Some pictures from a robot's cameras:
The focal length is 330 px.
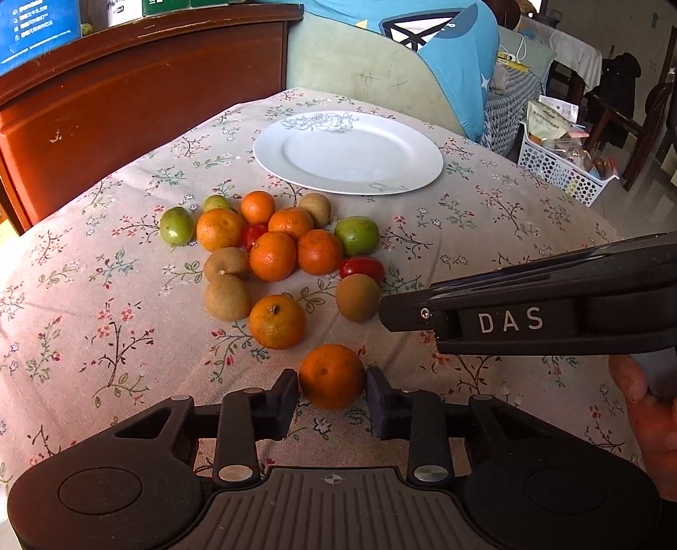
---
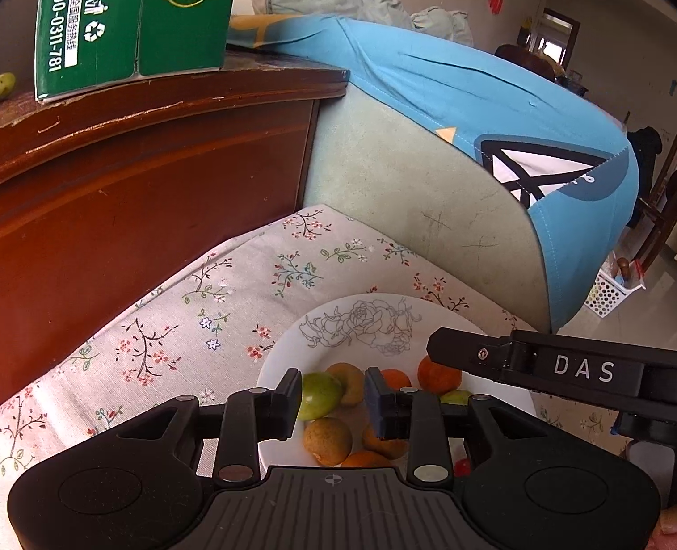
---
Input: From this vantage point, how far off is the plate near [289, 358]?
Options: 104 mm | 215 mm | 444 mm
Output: 215 mm
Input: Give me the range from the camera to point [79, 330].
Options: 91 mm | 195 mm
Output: 195 mm
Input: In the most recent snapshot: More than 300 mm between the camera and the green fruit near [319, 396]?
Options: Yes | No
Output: No
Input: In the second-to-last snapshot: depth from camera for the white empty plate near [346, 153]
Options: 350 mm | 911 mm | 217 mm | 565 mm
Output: 350 mm
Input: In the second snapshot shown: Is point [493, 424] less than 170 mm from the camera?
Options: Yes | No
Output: Yes
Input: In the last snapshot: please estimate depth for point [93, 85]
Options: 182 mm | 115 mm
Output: 115 mm
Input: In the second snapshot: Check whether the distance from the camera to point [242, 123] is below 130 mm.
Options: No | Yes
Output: No
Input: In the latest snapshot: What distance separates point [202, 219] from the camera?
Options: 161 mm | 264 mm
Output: 264 mm
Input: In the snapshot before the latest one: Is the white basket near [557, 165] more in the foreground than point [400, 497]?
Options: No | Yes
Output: No
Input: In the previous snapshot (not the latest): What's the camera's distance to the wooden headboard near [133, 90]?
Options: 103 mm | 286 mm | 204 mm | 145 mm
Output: 286 mm
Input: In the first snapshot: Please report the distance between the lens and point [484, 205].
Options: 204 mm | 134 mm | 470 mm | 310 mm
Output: 310 mm
